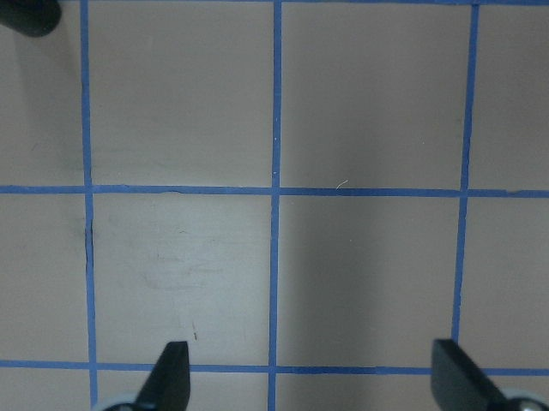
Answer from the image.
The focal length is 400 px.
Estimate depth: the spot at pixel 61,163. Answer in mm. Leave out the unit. 510
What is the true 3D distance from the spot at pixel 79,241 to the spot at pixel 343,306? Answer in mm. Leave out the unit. 357
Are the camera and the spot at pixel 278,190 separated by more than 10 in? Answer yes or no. Yes.
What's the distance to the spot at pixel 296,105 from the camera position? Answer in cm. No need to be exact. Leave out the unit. 50
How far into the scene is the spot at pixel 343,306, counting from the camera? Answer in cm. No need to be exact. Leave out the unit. 52
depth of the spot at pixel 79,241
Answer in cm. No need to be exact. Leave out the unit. 52
